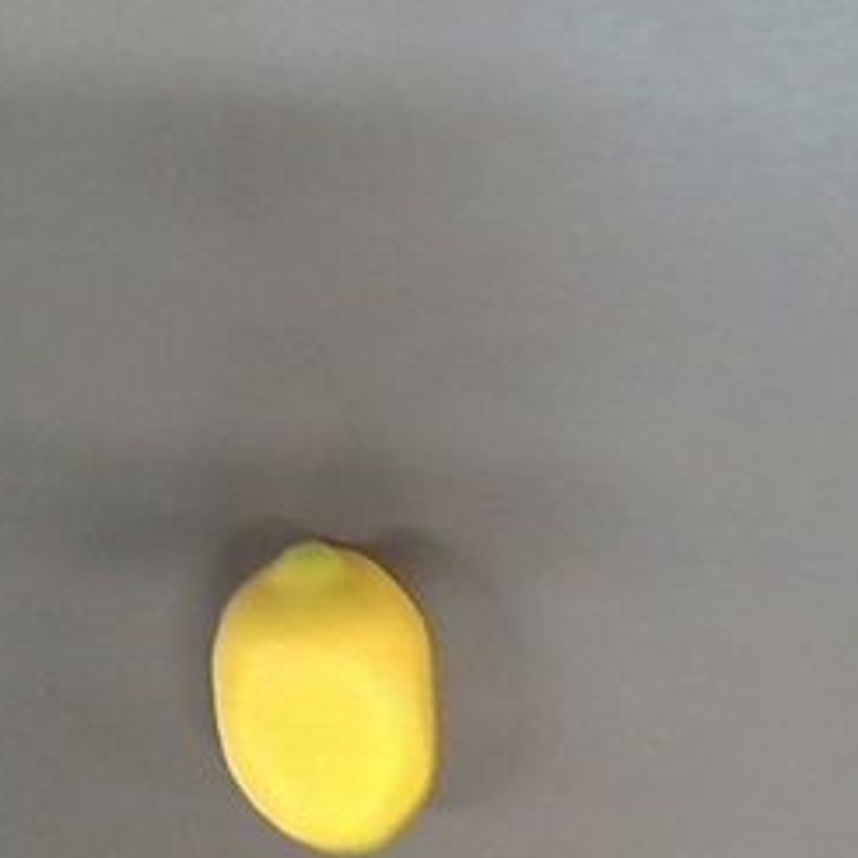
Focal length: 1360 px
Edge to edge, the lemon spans six centimetres.
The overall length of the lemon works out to nine centimetres.
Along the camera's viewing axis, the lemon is thirty-six centimetres out.
